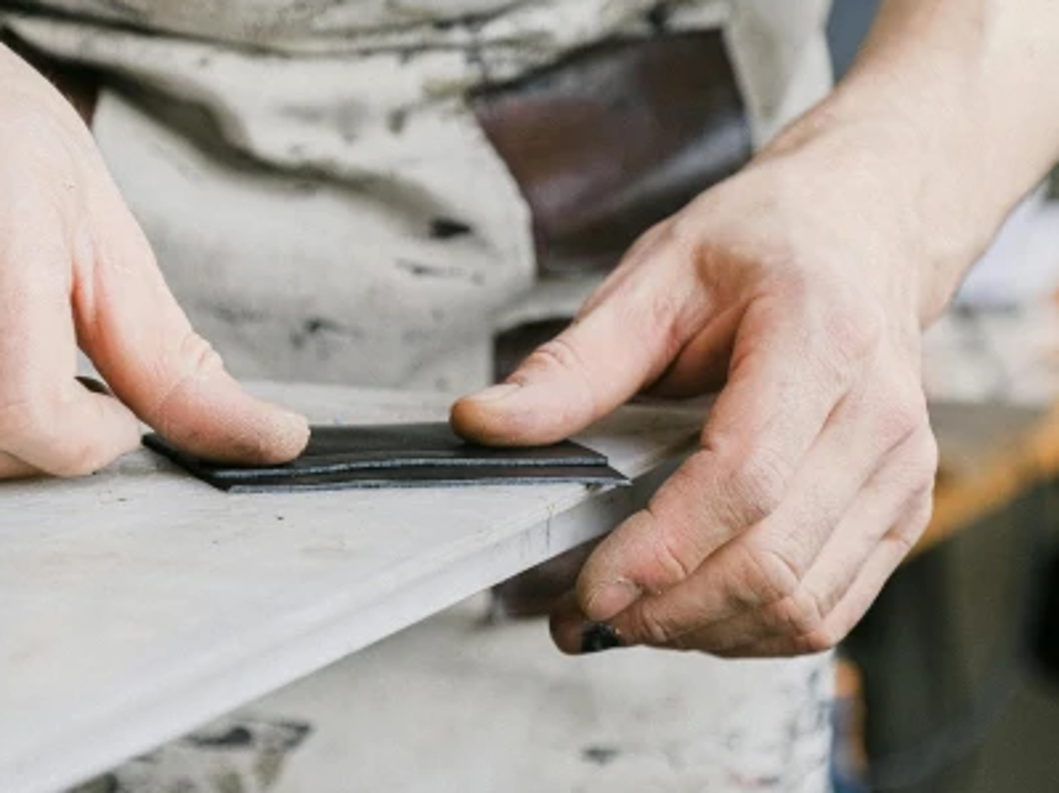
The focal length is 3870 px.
The depth at the black rectangular leather piece is 0.90 meters.
The spot at pixel (590, 415) lies at roughly 0.95 meters from the camera.
Measured in 3D, the distance from the black rectangular leather piece at (399, 460) to the spot at pixel (760, 14) is 0.25 meters.
